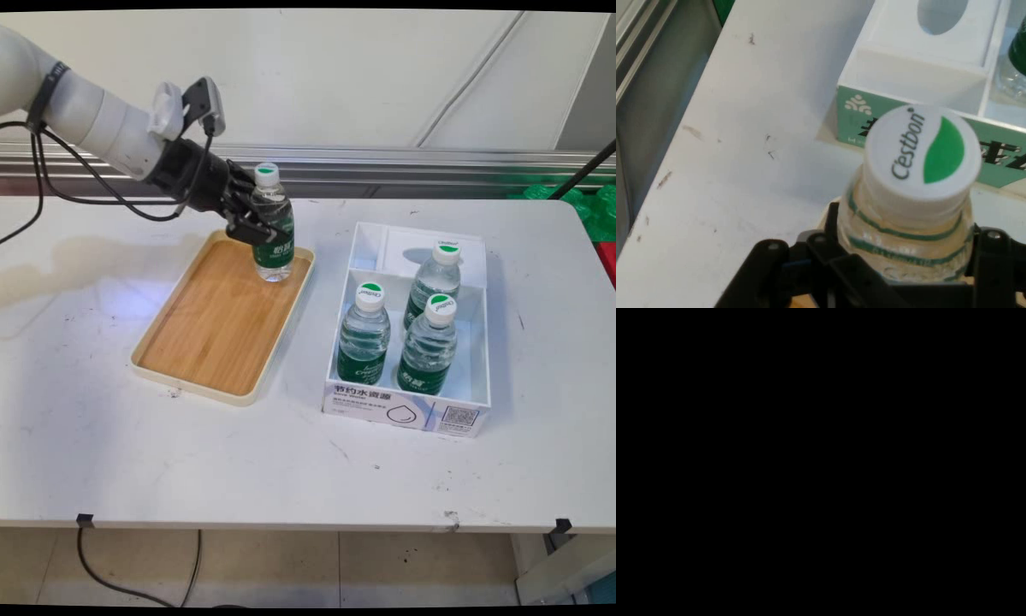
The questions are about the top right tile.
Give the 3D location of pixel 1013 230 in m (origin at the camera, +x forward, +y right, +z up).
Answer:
(0.308, 0.151, -0.060)

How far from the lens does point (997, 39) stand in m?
0.304

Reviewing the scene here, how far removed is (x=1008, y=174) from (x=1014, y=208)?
1.34 inches

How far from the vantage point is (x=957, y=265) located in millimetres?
139

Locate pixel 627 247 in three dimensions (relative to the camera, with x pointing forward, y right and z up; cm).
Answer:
(32.6, -16.2, -7.8)

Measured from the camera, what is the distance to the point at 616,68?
1.433 ft

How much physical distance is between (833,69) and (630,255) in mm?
257

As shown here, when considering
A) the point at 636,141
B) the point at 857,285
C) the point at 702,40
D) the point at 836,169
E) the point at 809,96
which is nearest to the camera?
the point at 857,285

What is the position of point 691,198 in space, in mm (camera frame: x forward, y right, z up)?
(345, -114, -40)

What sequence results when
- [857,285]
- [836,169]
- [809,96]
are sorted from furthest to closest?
[809,96] > [836,169] > [857,285]

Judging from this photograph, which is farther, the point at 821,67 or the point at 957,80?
the point at 821,67

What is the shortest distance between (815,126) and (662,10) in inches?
11.17

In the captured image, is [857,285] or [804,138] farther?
[804,138]

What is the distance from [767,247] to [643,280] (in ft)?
0.751

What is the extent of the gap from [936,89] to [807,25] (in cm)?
19.5

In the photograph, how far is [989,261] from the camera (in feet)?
0.375

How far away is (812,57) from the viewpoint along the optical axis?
0.419 metres

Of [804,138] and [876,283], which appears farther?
[804,138]

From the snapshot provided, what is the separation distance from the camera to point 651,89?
57.0 centimetres

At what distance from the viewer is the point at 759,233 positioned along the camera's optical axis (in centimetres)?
32.3

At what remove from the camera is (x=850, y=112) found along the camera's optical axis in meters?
0.317

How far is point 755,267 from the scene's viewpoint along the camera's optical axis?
4.66 inches

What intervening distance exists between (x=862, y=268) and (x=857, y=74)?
245 mm
